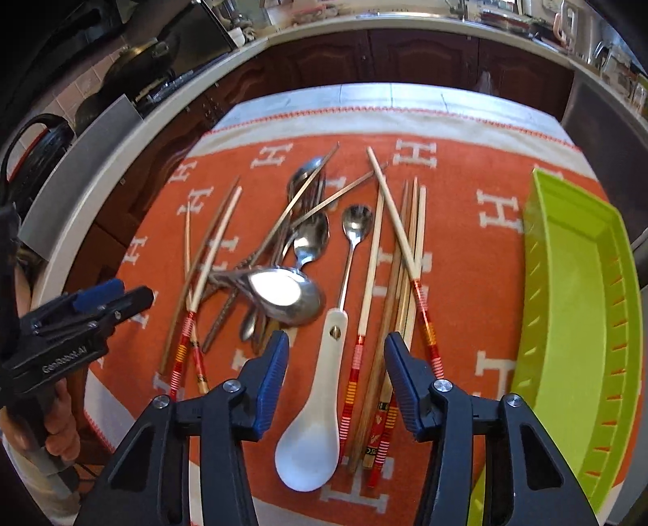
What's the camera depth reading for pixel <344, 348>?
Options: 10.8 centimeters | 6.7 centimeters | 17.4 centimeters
17.4 centimeters

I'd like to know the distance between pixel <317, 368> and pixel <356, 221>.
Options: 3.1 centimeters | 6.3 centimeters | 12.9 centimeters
12.9 centimeters

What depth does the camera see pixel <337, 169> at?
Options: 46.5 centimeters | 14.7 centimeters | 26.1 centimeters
26.1 centimeters

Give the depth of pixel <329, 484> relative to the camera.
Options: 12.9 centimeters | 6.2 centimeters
12.9 centimeters

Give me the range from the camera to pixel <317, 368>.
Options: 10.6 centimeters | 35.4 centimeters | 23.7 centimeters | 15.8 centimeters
15.8 centimeters

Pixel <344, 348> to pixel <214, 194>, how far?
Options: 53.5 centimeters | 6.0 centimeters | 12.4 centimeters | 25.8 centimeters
25.8 centimeters

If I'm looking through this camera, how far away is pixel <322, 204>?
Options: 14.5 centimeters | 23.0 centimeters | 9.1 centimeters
23.0 centimeters

